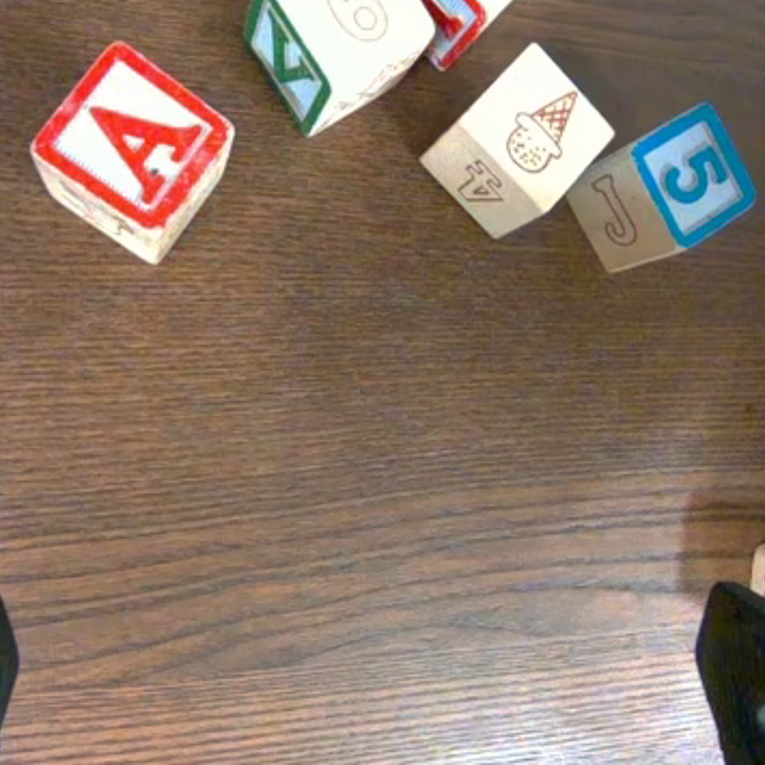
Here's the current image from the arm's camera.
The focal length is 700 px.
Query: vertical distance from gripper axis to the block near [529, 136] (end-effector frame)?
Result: 2 inches up
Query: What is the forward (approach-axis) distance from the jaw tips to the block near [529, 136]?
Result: roughly 4 inches
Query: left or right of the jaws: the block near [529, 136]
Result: right
